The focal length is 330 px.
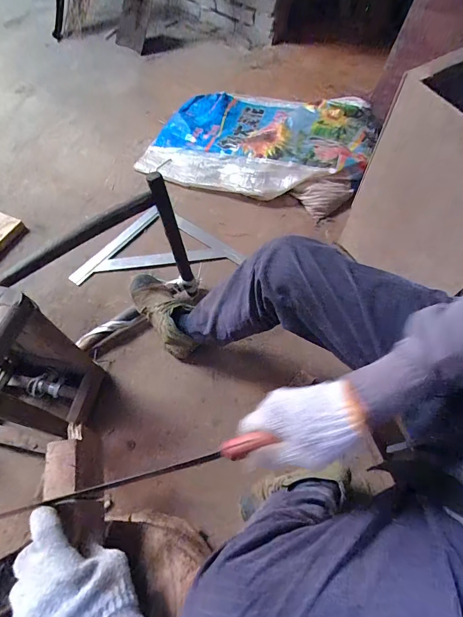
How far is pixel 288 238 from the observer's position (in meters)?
0.524

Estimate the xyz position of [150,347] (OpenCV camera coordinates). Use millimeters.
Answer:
(-225, 109, 916)

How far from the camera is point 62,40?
1732 mm

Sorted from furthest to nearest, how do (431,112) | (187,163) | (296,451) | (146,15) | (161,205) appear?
(146,15) > (187,163) > (161,205) > (431,112) > (296,451)

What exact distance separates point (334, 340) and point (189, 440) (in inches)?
19.17

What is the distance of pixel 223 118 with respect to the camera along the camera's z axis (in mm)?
1302

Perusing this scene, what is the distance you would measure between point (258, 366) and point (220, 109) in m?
1.042

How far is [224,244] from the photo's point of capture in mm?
1112

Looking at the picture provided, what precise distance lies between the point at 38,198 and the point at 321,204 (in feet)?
3.414

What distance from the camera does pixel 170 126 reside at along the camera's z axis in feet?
4.333

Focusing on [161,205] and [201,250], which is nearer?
[161,205]

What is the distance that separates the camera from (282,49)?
1.495 metres

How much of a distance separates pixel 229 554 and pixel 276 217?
40.16 inches

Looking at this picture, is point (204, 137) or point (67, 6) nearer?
point (204, 137)

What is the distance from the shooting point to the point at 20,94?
60.37 inches

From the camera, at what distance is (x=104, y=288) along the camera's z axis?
1.008 metres

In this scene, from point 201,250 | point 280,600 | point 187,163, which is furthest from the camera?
point 187,163

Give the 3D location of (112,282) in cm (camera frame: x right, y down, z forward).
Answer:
(-36.6, -8.0, 102.0)

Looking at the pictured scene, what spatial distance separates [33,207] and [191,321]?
895 mm

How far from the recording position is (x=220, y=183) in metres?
1.167

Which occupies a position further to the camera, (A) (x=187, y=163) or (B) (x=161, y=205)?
(A) (x=187, y=163)

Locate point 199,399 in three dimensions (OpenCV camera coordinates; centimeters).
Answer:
(-8.4, 24.0, 86.5)

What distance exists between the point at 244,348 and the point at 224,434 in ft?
0.753
